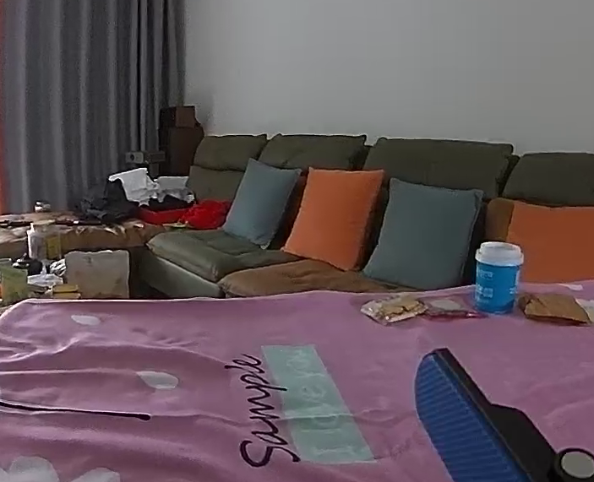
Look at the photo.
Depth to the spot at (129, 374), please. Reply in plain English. The spot at (129, 374) has a depth from the camera of 0.405 meters.
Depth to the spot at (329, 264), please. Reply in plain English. The spot at (329, 264) has a depth from the camera of 2.128 meters.
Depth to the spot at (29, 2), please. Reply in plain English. The spot at (29, 2) has a depth from the camera of 3.265 meters.
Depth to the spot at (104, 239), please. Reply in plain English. The spot at (104, 239) has a depth from the camera of 2.453 meters.
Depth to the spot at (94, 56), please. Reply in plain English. The spot at (94, 56) has a depth from the camera of 3.696 meters.
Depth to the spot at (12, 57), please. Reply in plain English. The spot at (12, 57) has a depth from the camera of 3.272 meters.
